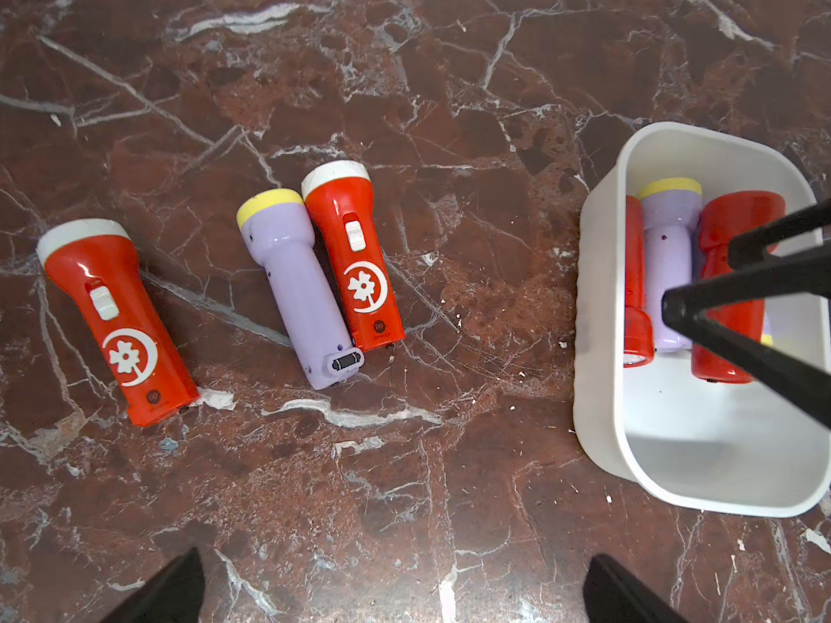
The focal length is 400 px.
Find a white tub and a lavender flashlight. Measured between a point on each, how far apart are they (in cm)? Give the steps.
White tub: at (719, 447), depth ~ 31.6 cm
Lavender flashlight: at (274, 224), depth ~ 24.8 cm
Gap in the image plane ~ 36.5 cm
Depth gap = 31.6 - 24.8 = 6.8 cm
Total distance = sqrt(gap in the image plane**2 + depth gap**2) = sqrt(36.5**2 + 6.8**2) = 37.1 cm
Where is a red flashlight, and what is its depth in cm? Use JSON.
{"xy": [90, 260], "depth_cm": 22.9}
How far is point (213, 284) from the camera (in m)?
0.279
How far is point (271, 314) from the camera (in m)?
0.282
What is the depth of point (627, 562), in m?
0.295
